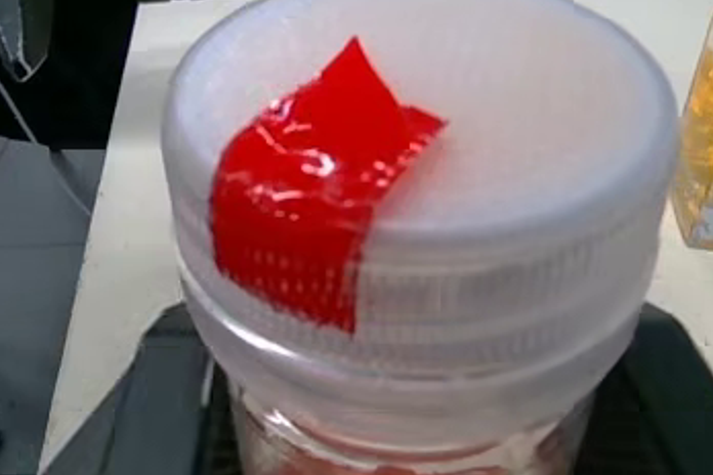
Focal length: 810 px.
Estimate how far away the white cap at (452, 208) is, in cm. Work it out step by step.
Physical size ≈ 3.6 cm
Edges: (173, 208), (662, 208)
Size in the image = 662 - 173 = 489 px
Distance from the camera = focal length × physical size / size in the image = 810 × 3.6 / 489 = 6.0 cm
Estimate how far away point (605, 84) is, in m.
0.063
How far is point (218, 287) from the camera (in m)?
0.059
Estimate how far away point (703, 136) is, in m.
0.325
